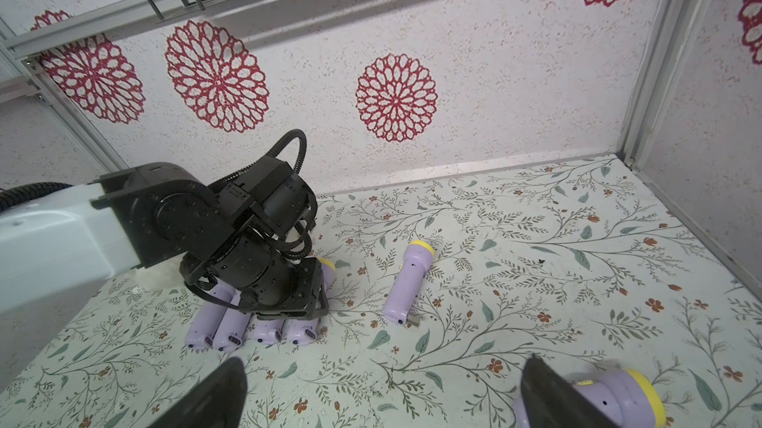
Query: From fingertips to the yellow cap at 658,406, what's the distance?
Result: 12.0 inches.
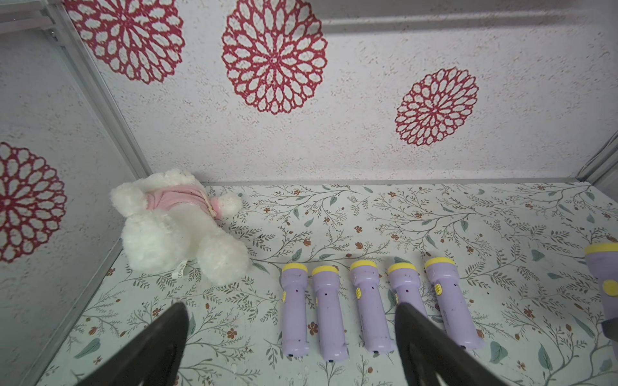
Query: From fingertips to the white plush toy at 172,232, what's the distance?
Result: 9.5 inches.
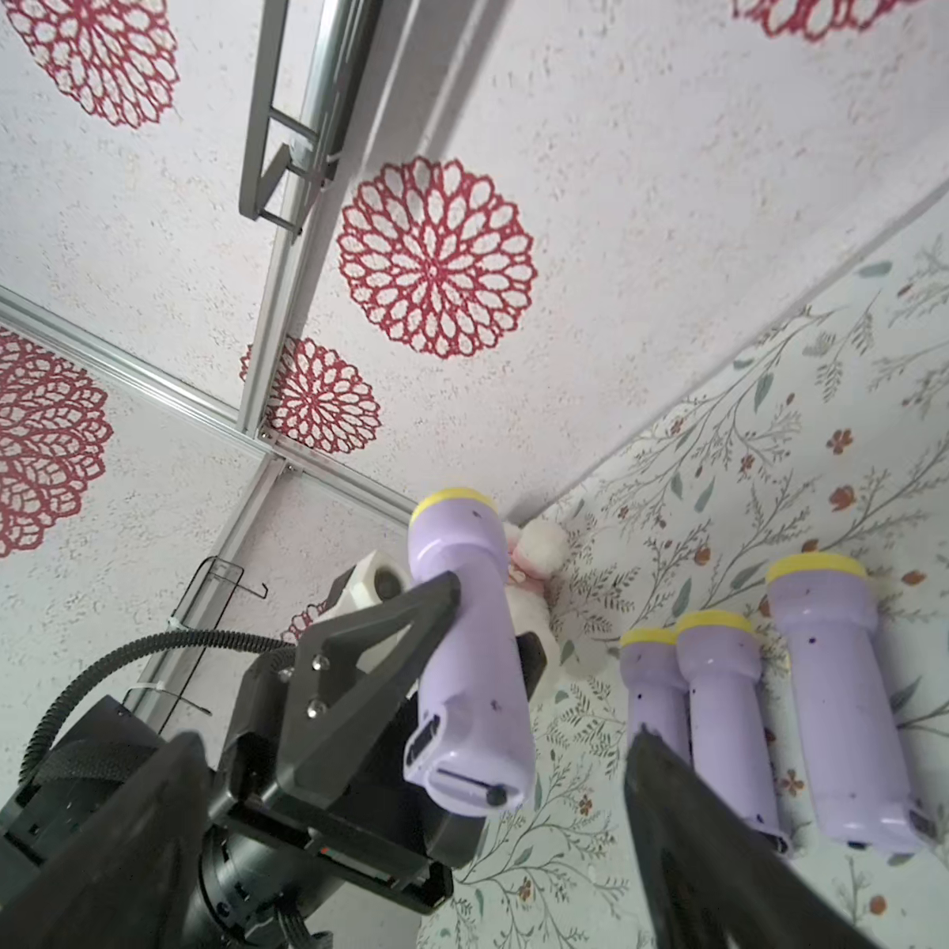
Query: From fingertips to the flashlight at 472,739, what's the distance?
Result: 2.4 inches.
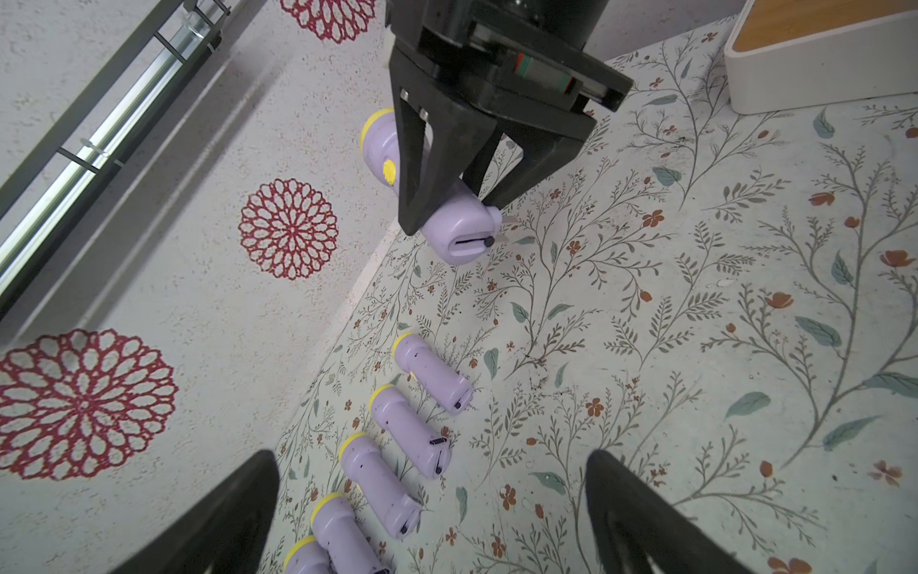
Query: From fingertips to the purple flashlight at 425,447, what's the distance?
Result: 10.0 inches.
